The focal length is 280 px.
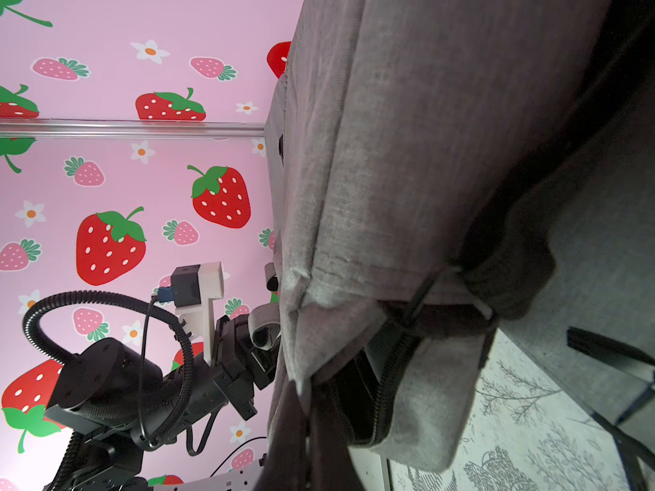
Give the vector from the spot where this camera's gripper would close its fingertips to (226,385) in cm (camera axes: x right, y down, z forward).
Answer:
(-9.4, 8.0, 17.1)

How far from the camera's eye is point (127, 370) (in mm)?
246

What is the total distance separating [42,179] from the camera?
0.657 m

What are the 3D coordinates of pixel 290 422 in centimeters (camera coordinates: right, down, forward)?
(-1.0, 4.4, 7.4)

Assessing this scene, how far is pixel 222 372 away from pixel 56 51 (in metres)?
0.630

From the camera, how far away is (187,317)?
26.7cm

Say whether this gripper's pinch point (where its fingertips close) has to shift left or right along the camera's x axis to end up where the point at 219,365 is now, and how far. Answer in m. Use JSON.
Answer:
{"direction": "left", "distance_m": 0.099}

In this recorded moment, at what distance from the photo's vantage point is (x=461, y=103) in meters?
0.065

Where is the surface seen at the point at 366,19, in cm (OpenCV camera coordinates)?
(0.9, -4.8, 6.3)

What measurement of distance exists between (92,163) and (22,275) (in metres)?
0.314

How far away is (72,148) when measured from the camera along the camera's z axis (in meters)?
0.683

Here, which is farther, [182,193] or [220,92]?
[182,193]

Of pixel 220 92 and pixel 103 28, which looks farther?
pixel 220 92

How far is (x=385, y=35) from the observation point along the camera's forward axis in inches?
2.42

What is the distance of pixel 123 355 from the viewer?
0.810 feet

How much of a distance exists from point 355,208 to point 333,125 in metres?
0.021

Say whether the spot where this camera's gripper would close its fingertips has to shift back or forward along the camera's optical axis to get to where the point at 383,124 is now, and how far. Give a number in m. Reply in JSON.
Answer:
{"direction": "back", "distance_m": 0.031}

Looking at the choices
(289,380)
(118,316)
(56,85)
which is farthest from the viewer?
(118,316)

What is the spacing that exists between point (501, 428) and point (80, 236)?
928 mm

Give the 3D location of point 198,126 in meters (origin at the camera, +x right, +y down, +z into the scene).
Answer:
(-0.380, -0.325, 0.775)

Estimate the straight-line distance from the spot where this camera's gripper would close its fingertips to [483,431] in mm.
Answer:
199

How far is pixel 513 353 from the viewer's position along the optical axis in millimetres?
195

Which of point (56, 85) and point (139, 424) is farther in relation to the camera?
point (56, 85)

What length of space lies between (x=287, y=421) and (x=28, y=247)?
943mm

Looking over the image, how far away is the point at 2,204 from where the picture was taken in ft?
2.051

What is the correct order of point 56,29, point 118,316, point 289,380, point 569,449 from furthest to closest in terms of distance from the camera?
point 118,316
point 56,29
point 569,449
point 289,380

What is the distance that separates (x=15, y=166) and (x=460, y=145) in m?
1.017
